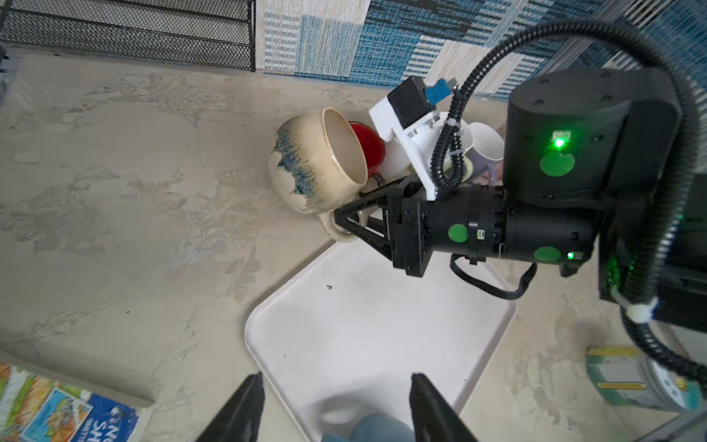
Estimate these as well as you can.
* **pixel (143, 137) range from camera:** 0.389 metres.
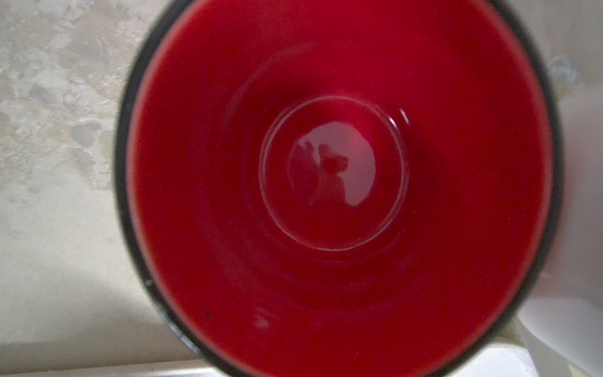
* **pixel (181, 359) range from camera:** 0.147 metres.
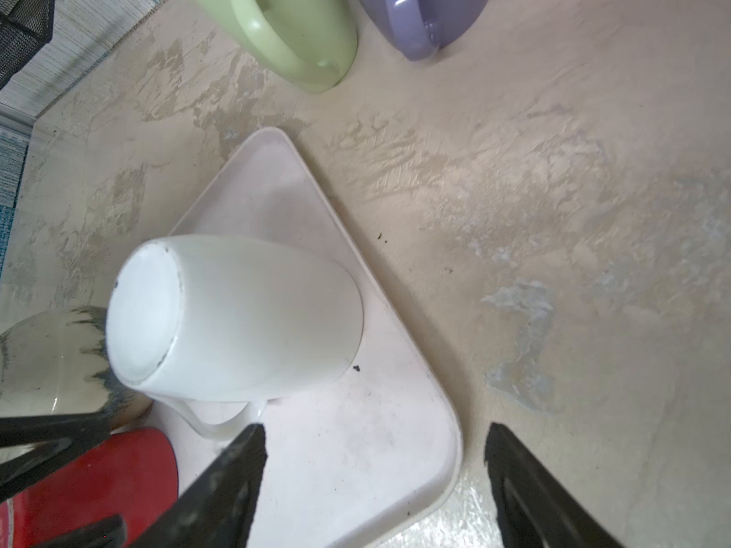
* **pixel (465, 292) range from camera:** 0.167 metres.
